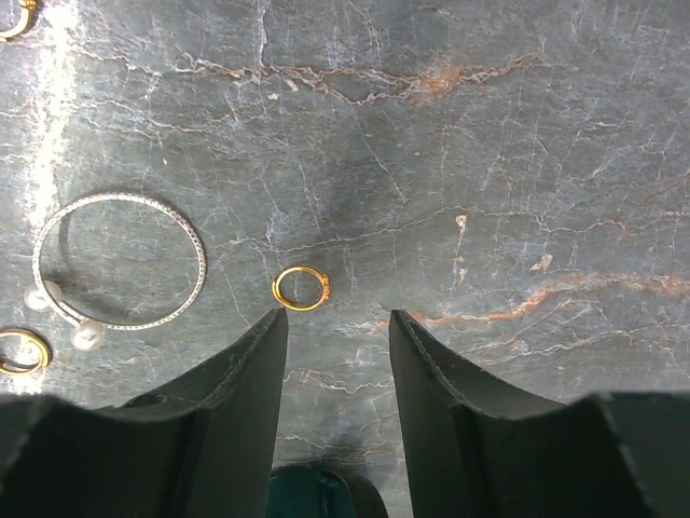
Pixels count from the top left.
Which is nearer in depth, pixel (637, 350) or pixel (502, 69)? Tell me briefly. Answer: The closer one is pixel (502, 69).
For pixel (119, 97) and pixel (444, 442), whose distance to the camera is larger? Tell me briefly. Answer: The farther one is pixel (119, 97).
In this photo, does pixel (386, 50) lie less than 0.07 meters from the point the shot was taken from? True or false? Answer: false
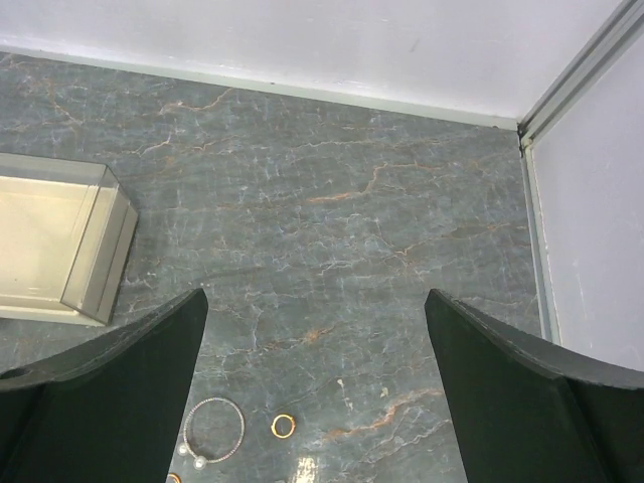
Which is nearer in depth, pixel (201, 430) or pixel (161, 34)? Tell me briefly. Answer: The closer one is pixel (201, 430).
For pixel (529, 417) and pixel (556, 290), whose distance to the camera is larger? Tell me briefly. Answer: The farther one is pixel (556, 290).
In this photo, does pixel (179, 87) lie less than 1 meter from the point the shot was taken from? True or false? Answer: true
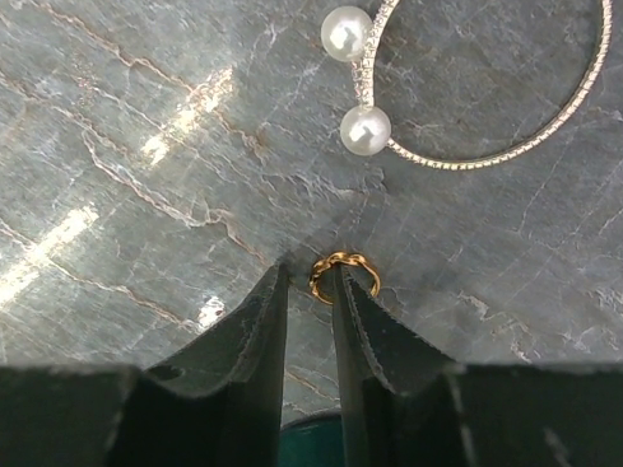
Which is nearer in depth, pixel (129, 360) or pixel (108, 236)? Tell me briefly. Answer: The closer one is pixel (108, 236).
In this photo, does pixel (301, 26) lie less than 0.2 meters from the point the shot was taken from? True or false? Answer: true
